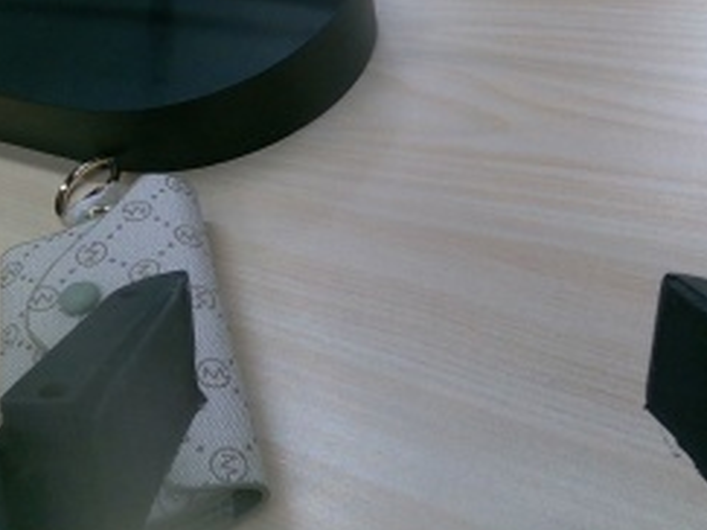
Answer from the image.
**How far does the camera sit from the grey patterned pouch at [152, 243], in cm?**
roughly 17.9 centimetres

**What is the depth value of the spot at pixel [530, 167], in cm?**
roughly 20.8 centimetres

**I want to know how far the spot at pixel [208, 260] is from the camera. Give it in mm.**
roughly 182 millimetres

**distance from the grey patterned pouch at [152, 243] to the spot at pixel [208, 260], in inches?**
roughly 0.6 inches

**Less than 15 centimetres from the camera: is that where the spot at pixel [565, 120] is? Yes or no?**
no

